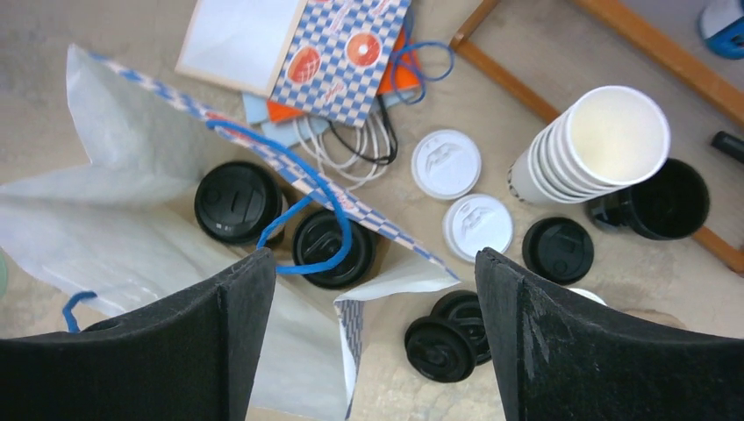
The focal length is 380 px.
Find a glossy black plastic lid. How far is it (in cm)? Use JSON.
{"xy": [440, 350], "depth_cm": 43.8}
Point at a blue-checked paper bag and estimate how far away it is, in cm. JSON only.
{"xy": [94, 236], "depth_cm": 29.5}
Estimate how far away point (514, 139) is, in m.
0.52
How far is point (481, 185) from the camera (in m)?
0.51
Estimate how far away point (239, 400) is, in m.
0.11
